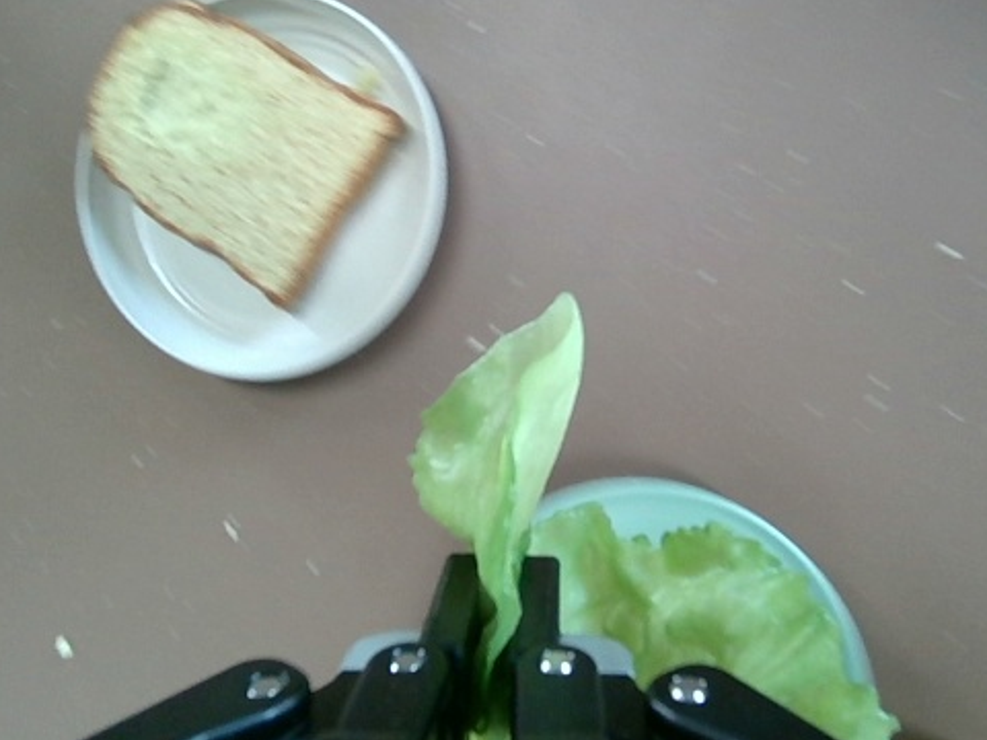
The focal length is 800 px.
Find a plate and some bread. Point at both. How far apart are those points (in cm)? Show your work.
Plate: at (186, 301), depth ≈ 42.4 cm
Bread: at (231, 138), depth ≈ 39.7 cm
Offset across the image ≈ 8.8 cm
Depth offset = 42.4 - 39.7 = 2.7 cm
Total distance = sqrt(offset across the image^2 + depth offset^2) = sqrt(8.8^2 + 2.7^2) = 9.2 cm
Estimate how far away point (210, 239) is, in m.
0.40
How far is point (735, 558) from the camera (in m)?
0.18
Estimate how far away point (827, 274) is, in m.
0.38
